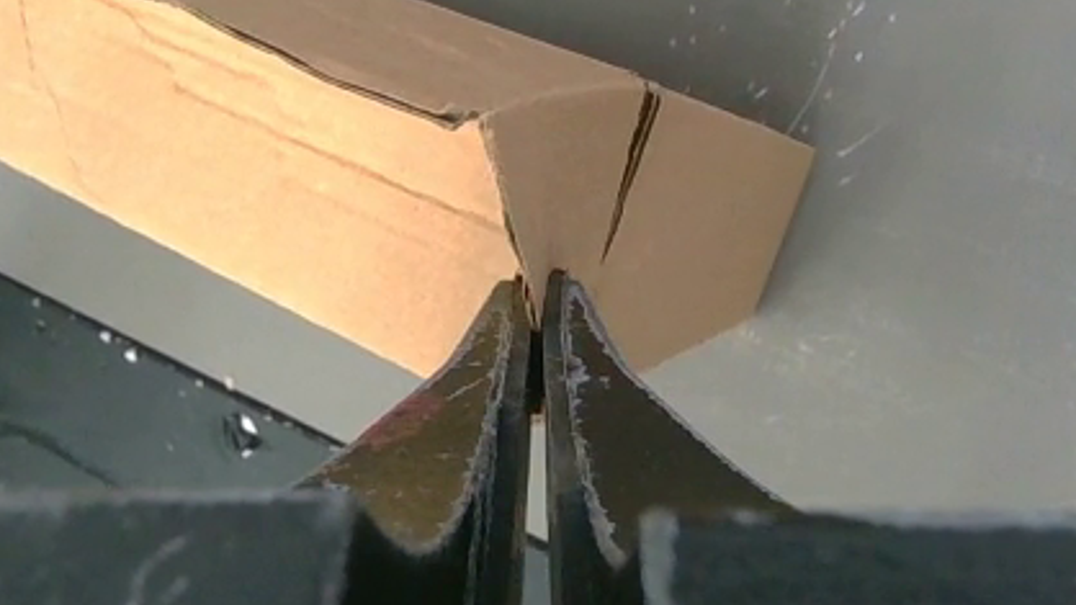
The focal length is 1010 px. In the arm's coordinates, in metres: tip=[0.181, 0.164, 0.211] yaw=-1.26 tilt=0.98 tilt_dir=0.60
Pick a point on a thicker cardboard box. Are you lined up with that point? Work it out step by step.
Thicker cardboard box: pixel (369, 153)
Spot straight below the gripper: (766, 253)
Gap right in the image ≈ -0.038 m
Gap up in the image ≈ 0.023 m
Image right, in the arm's axes = (cos(yaw), sin(yaw)) = (cos(-1.26), sin(-1.26)) = (0.306, -0.952)
Image up, in the arm's axes = (-sin(yaw), cos(yaw)) = (0.952, 0.306)
Move = gap right * image right + gap up * image up = -0.038 * (0.306, -0.952) + 0.023 * (0.952, 0.306) = (0.010, 0.043) m
New position = tip + move = (0.181, 0.164) + (0.010, 0.043) = (0.191, 0.207) m
Distance to move = sqrt(0.010^2 + 0.043^2) = 0.044 m
Lined up (within 0.02 m)? 0.044 >= 0.02, so no
